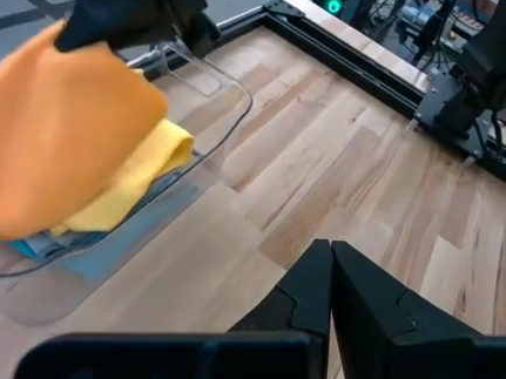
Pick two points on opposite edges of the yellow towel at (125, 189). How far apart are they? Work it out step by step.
True size ≈ 11.9 cm
Opposite edges: (82, 232), (186, 130)
Size in pixels = √((186 - 82)² + (232 - 130)²) = 146 px
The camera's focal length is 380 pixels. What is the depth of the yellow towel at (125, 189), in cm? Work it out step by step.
Distance = focal length · true size / size in pixels = 380 · 11.9 / 146 = 31.0 cm
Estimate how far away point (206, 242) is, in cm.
36.7
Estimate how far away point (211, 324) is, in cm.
32.1
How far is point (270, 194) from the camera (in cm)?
43.1
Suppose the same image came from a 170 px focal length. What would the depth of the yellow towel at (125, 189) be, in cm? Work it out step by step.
Distance = focal length · true size / size in pixels = 170 · 11.9 / 146 = 13.9 cm
